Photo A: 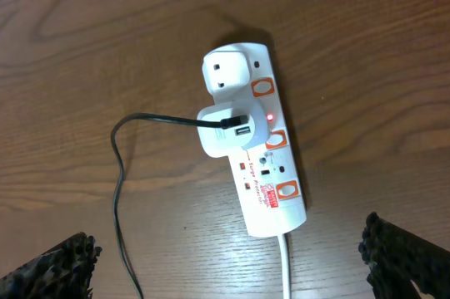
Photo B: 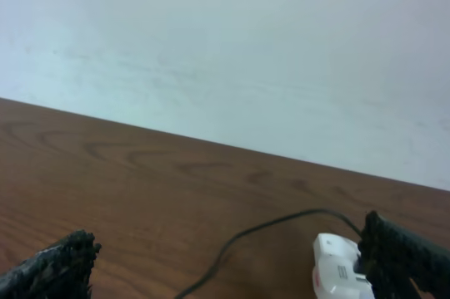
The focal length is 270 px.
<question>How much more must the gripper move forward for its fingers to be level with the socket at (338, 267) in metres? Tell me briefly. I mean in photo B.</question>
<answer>That'd be 0.160 m.</answer>
